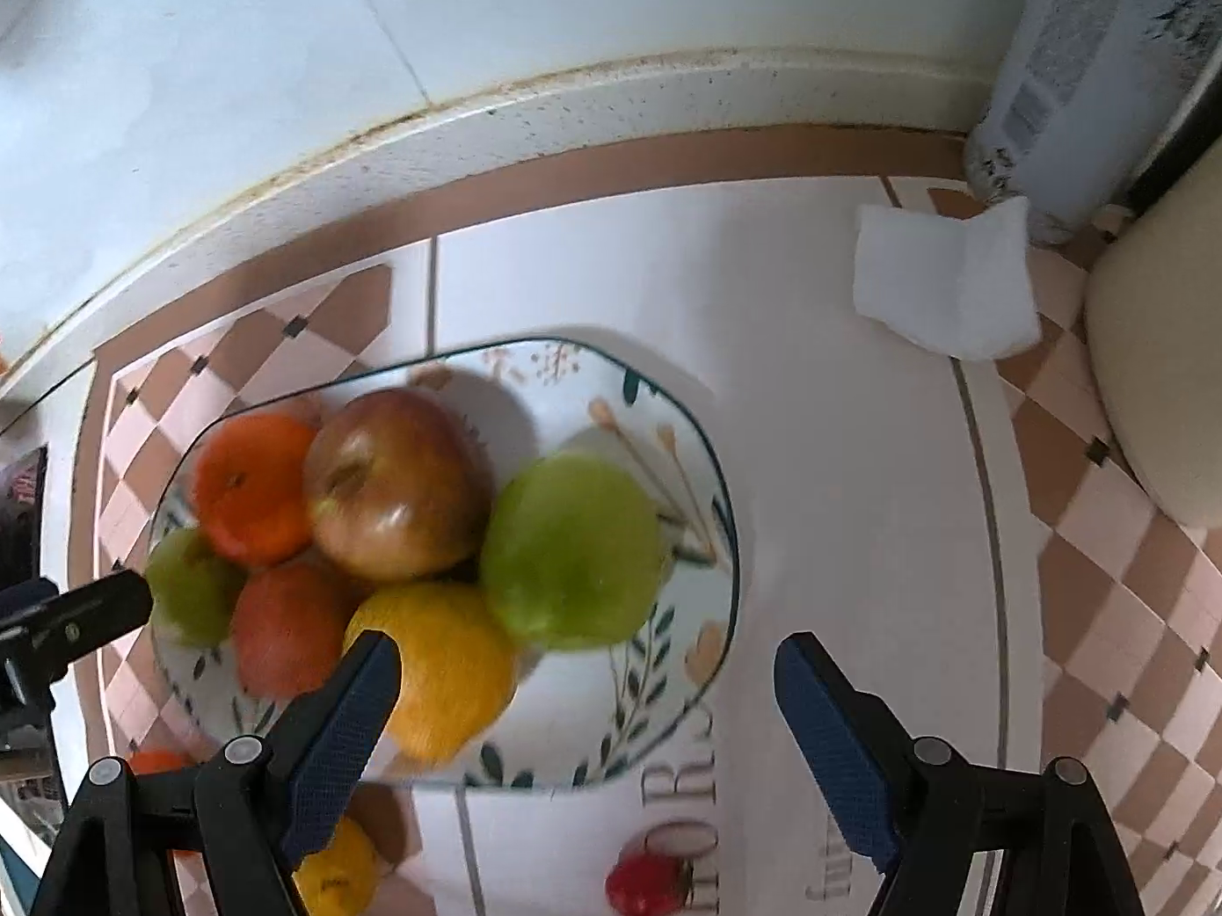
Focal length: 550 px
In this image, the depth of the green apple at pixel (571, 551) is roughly 14 cm.
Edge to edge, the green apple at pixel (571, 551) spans 5 cm.
